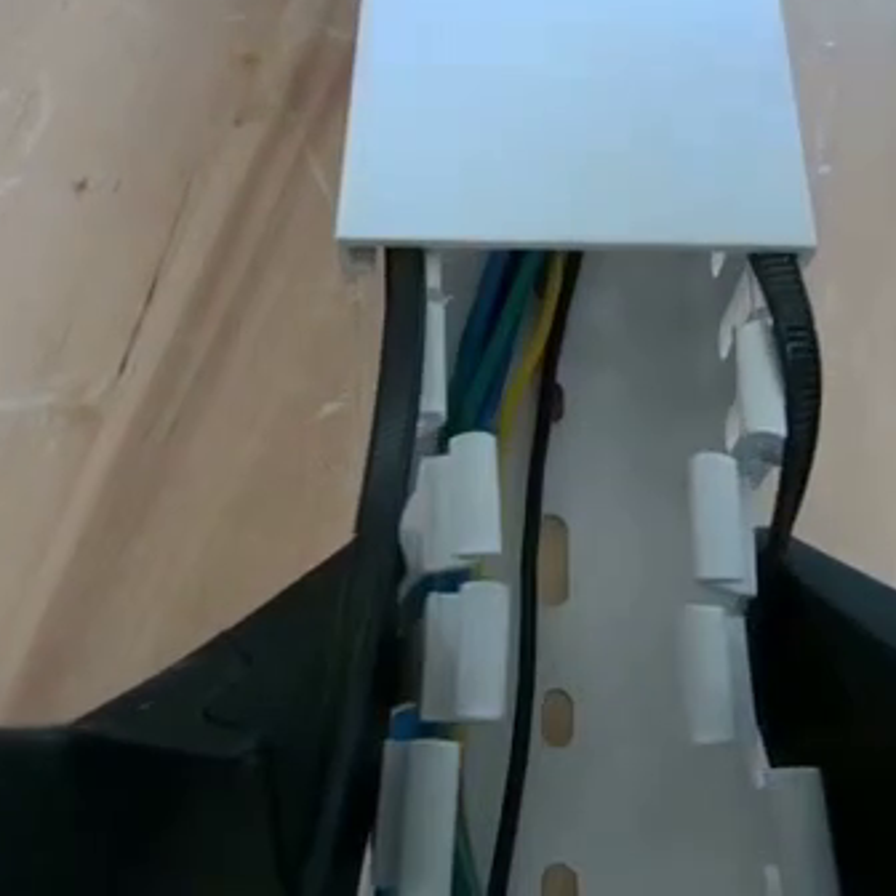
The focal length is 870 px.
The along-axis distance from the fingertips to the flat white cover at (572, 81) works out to 0.017m.
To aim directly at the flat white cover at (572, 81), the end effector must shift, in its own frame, up.
